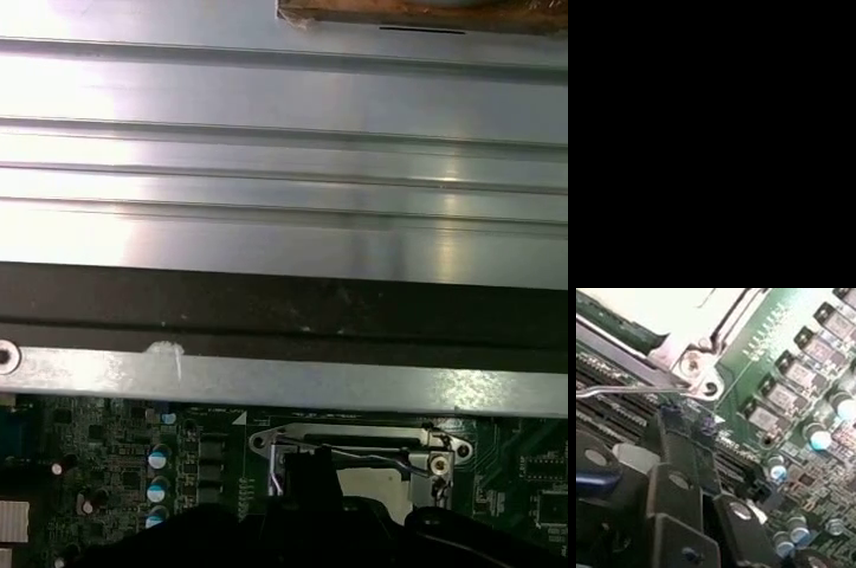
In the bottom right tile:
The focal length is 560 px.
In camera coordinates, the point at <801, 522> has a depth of 23.8 cm.
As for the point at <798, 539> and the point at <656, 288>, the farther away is the point at <798, 539>.
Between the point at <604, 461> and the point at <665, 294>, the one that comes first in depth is the point at <604, 461>.
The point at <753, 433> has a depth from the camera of 22.1 cm.
